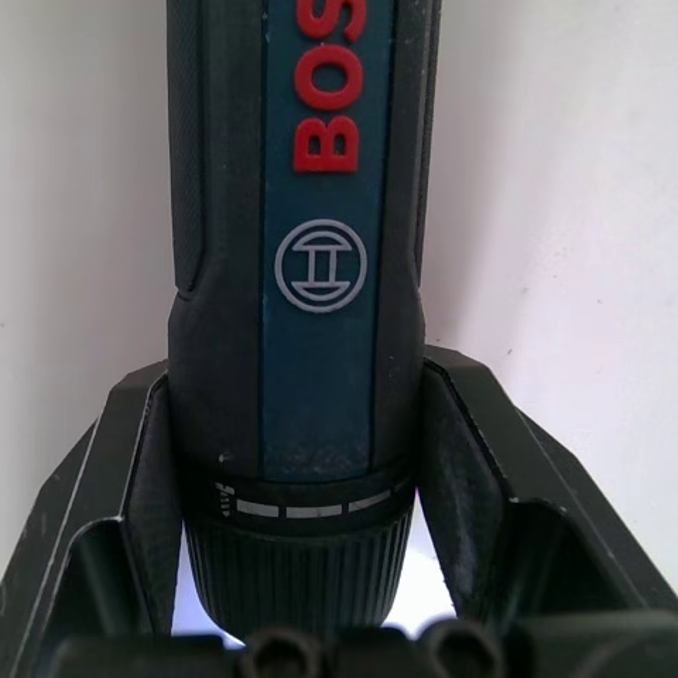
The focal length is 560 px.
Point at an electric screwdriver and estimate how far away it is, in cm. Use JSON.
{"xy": [301, 98], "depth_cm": 6.3}
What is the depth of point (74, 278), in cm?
10.1
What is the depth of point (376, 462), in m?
0.077
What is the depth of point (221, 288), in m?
0.070
